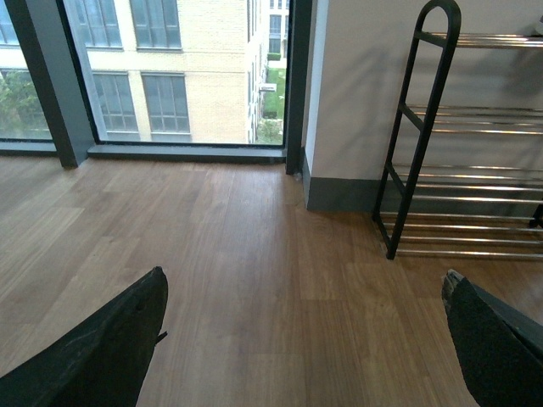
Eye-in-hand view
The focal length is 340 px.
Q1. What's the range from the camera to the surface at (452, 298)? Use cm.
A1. 9

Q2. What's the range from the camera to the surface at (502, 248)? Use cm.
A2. 90

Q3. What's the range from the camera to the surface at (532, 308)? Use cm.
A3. 72

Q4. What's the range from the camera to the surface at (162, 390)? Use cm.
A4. 57

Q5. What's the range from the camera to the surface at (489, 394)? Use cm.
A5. 8

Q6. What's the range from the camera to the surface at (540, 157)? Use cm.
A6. 96

